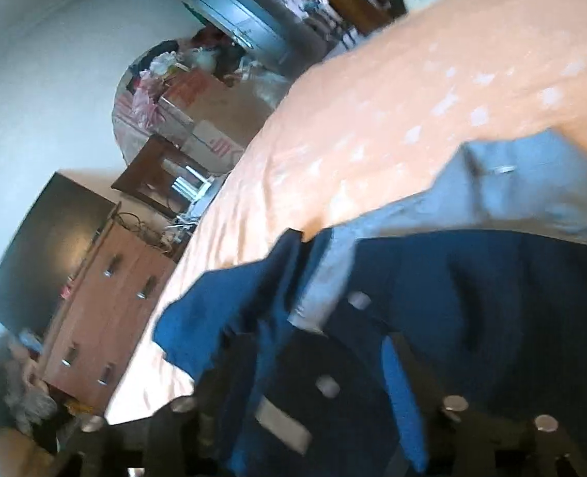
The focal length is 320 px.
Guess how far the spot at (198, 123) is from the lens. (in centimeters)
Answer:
About 154.9 centimeters.
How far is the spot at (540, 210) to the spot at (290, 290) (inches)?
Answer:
About 10.3 inches.
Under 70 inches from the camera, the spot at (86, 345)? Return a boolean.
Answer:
True
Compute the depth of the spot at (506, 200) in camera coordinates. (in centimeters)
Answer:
About 21.9 centimeters.
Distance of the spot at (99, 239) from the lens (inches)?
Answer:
About 48.5 inches.
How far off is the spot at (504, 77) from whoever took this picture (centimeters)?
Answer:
About 30.6 centimeters.
